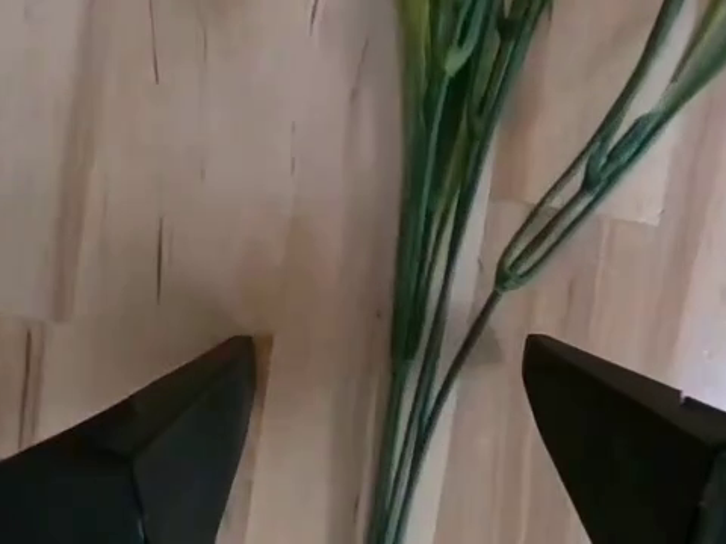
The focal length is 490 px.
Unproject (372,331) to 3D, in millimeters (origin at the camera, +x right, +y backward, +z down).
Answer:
(2, -116, 14)

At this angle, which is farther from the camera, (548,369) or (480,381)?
(480,381)

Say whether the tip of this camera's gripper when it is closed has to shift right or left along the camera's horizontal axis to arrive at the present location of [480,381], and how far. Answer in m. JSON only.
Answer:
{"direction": "right", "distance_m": 0.021}

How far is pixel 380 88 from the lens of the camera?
114 mm

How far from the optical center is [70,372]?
0.107 metres

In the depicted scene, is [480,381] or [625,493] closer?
[625,493]

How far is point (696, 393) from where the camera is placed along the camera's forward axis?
0.421ft

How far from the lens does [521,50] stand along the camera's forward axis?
0.118 metres

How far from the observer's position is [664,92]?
4.88 inches

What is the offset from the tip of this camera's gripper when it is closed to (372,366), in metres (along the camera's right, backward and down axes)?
(-0.005, -0.007, 0.004)

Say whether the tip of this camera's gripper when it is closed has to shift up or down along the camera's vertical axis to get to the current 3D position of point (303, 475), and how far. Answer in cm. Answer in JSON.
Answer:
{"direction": "down", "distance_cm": 2.9}

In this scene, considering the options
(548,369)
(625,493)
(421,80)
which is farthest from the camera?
(421,80)

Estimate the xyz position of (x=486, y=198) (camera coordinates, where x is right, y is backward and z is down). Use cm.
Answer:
(3.0, -11.9, -1.8)

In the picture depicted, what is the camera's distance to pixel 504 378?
121mm

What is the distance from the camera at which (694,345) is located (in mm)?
128

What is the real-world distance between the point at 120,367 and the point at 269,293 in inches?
1.47

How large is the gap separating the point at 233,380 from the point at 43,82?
0.256 ft

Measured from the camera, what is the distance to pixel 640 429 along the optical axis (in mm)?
70

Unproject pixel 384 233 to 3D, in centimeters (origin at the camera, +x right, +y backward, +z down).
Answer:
(0.5, -11.6, -0.9)

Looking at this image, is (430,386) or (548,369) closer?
(548,369)

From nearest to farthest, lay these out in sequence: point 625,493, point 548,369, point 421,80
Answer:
point 625,493, point 548,369, point 421,80

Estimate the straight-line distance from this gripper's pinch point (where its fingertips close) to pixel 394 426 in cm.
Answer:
2.0

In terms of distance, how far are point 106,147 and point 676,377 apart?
0.490 feet

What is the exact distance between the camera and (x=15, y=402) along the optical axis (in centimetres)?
10.5

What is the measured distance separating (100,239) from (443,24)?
92mm

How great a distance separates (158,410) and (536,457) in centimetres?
9.4
